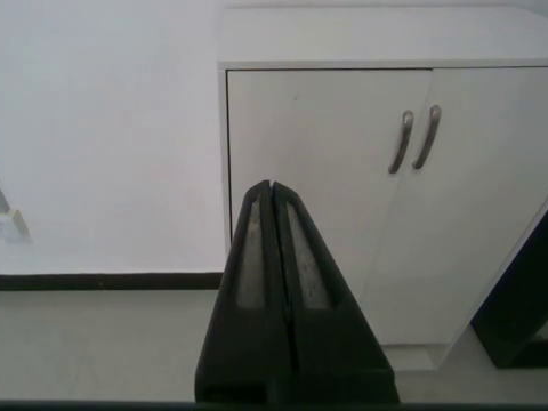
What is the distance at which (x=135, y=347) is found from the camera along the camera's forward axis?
36.12 inches

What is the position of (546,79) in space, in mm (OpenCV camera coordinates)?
(314, -146, 466)

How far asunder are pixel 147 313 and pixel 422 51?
879 mm

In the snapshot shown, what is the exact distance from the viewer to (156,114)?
724 millimetres

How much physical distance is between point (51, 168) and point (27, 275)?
390 mm

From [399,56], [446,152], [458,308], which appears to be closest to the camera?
[399,56]

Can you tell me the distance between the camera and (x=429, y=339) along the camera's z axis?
83.5 cm

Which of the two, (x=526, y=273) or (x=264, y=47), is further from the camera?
(x=526, y=273)

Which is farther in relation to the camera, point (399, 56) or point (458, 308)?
point (458, 308)

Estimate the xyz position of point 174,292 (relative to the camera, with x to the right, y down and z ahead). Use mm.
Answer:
(-285, 248, 1044)

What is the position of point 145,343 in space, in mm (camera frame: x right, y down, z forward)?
(-329, 352, 930)

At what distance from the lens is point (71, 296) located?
1.01 metres

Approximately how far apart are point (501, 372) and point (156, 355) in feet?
2.77

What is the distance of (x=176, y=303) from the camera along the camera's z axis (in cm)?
101.8

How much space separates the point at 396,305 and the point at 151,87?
622 millimetres

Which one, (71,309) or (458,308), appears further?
(71,309)

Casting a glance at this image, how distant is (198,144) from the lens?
77.5cm

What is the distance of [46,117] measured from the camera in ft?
2.31

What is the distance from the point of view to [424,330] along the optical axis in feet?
2.65

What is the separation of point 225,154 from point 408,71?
22.9cm

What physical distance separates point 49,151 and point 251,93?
55.3cm

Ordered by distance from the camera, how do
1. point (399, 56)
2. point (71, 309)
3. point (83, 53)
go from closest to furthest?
point (399, 56) → point (83, 53) → point (71, 309)

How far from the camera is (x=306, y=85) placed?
16.90 inches
